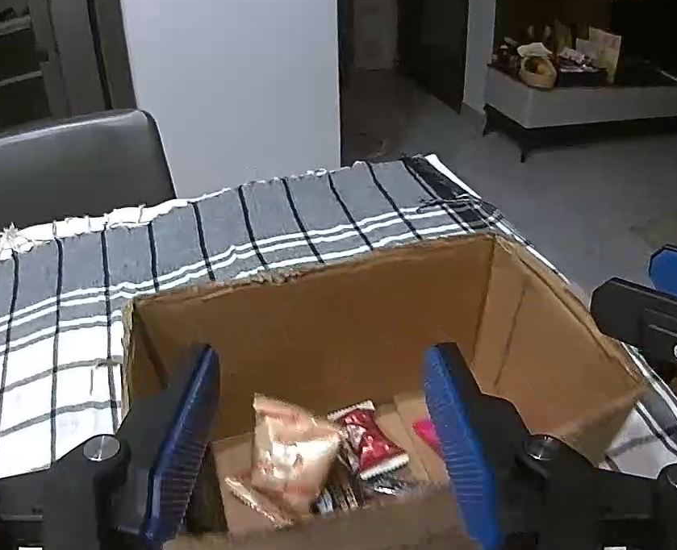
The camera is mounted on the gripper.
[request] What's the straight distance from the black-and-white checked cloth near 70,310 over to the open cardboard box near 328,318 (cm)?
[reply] 31.6 cm
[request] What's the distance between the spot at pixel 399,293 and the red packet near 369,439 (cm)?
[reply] 10.3 cm
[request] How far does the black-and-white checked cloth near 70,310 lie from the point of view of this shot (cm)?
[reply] 46.2 cm
